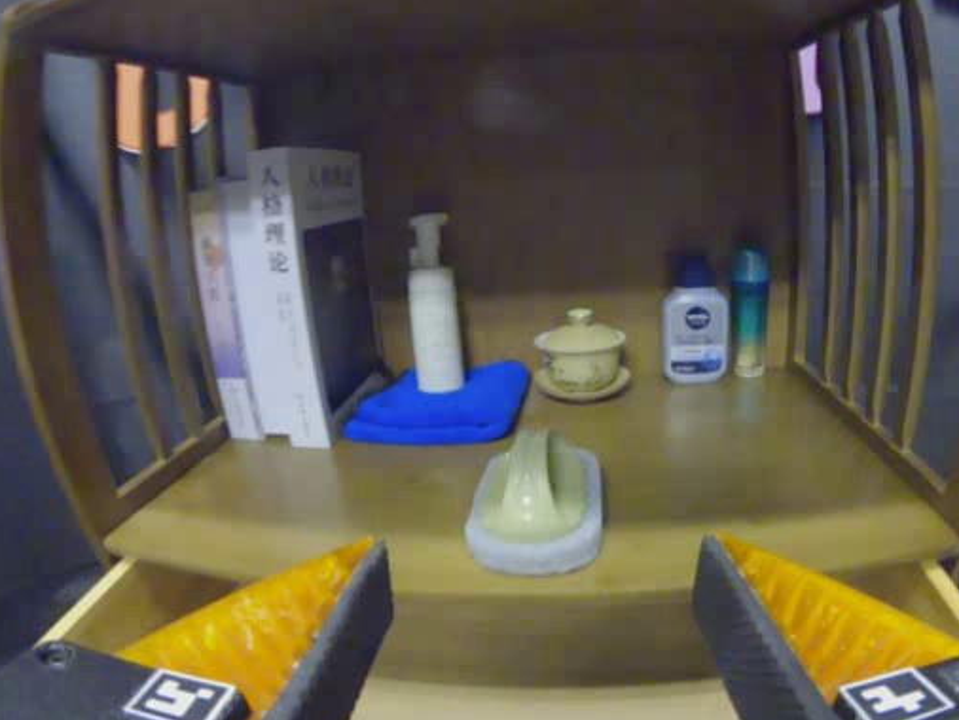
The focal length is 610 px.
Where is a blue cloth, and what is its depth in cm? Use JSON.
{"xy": [404, 417], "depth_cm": 47.5}
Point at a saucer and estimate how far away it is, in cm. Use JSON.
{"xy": [622, 379], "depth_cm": 55.4}
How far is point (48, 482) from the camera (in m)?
0.87
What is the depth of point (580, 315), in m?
0.55
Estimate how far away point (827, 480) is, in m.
0.36
